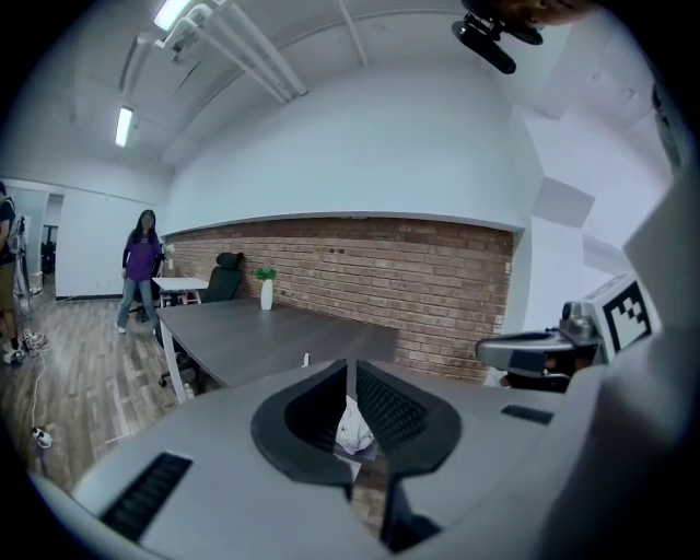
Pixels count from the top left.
If I'm looking through this camera, how far away is the plant seen at column 267, row 290? I need it in cm.
101.3 centimetres
What's the camera depth reading for pixel column 388, row 214? I need it in cm.
90.3 centimetres
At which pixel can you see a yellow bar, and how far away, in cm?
I can't see the yellow bar here.
